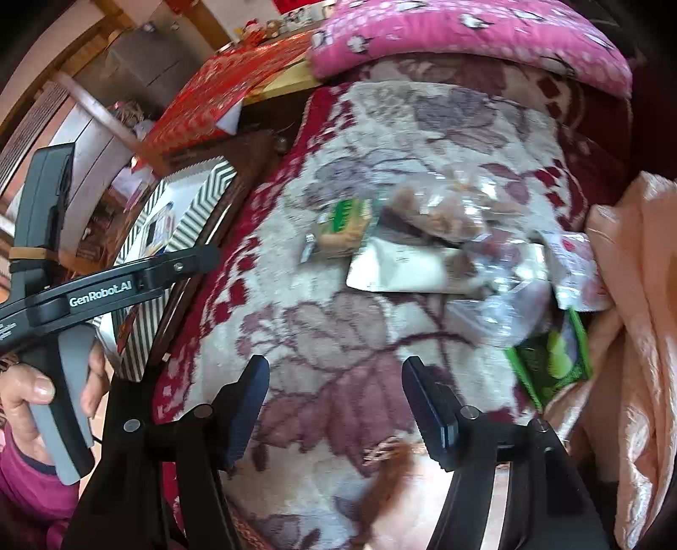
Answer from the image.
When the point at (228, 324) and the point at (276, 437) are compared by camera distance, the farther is the point at (228, 324).
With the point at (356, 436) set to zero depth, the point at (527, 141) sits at 0.050 m.
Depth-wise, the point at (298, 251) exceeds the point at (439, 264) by 0.068 m.
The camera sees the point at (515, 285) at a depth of 0.126 m.
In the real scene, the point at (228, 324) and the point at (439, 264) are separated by 0.205 m, point to point.
